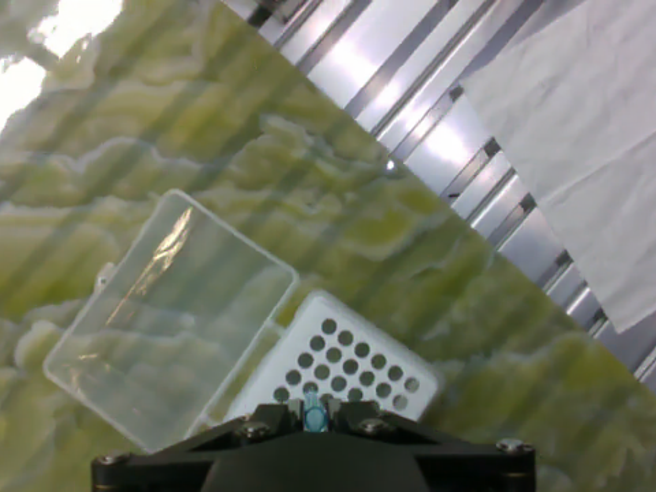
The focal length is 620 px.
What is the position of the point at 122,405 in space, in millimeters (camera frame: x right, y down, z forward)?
(-119, 92, 360)

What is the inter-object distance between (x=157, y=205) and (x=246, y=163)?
0.058m

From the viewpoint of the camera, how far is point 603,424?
378 millimetres

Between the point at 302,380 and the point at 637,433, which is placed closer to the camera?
the point at 302,380

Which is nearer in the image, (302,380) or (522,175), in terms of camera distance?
(302,380)

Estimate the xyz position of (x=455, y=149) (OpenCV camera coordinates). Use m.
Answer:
(0.078, -0.059, 0.377)

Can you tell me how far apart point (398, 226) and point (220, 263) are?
10.8 centimetres

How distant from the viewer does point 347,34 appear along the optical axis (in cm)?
37.5

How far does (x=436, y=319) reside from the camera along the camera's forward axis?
373 millimetres

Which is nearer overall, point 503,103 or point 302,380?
point 302,380

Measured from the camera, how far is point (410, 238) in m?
0.372

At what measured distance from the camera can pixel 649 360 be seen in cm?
38.3

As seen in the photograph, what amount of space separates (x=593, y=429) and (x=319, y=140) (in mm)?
241

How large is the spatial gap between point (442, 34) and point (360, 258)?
0.146m

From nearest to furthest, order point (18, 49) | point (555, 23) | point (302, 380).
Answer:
point (302, 380)
point (18, 49)
point (555, 23)

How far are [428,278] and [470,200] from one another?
54mm

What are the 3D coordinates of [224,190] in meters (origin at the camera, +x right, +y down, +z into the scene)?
(-0.061, -0.033, 0.365)

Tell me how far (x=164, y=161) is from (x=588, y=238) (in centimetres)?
26.0

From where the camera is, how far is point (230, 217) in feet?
1.199

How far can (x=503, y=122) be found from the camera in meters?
0.379

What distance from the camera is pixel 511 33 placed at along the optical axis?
1.249 feet

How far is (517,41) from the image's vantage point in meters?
0.381

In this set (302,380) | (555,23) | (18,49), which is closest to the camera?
(302,380)
